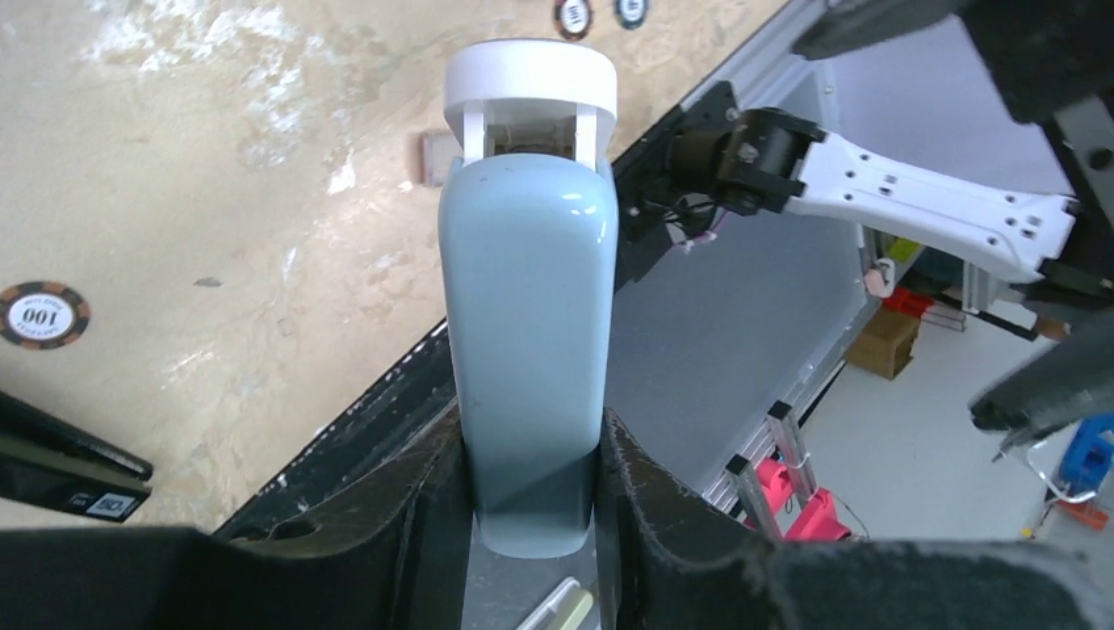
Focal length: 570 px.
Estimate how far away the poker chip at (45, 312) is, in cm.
33.5
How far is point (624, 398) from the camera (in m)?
0.65
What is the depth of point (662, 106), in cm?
56.8
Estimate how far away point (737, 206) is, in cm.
50.9
